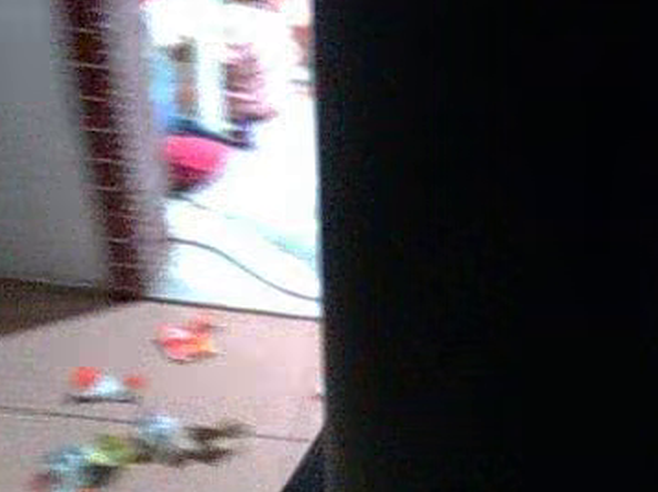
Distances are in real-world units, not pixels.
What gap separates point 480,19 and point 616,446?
0.114 feet

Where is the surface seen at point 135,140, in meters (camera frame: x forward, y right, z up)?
(1.159, -0.284, 0.154)

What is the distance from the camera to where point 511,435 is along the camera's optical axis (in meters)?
0.059

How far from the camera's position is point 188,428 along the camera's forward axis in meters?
1.050

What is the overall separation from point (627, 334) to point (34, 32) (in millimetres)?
1116

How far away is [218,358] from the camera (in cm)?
116.9

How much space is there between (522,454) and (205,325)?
119.9cm

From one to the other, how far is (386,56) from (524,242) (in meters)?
0.018

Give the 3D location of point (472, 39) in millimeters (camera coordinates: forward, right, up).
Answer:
(55, 11, 15)

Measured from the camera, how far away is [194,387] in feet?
3.660

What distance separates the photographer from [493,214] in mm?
57

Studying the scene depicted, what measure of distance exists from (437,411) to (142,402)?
3.554 feet

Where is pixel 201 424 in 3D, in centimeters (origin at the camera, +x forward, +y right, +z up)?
(105.8, -17.7, -25.3)

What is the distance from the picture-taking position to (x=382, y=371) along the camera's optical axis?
65mm

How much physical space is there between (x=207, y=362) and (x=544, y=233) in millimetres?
1137

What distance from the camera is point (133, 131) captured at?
45.12 inches

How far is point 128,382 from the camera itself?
3.684ft

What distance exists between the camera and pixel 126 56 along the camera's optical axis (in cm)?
109.8
